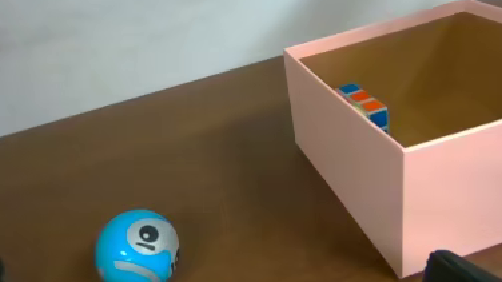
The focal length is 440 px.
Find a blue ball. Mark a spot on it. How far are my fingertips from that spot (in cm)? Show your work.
Where the fingertips would meet: at (216, 276), depth ≈ 9.5 cm
Blue ball: at (136, 250), depth ≈ 28.6 cm
Forward = object depth - fingertip depth = 28.6 - 9.5 = 19.1 cm
Right of the fingertips ≈ -5.4 cm
Down from the fingertips ≈ 5.0 cm
Straight-line distance = sqrt(forward^2 + right^2 + down^2) = sqrt(19.1^2 + (-5.4)^2 + 5.0^2) = 20.5 cm
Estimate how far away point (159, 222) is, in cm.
30.2
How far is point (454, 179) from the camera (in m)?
0.25
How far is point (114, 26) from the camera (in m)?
0.57
